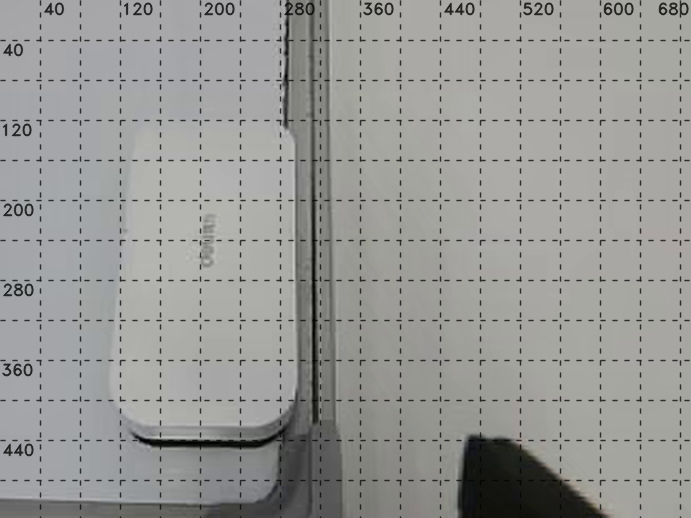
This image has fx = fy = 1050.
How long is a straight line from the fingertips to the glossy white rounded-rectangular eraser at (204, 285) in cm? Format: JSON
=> {"answer_cm": 27.6}
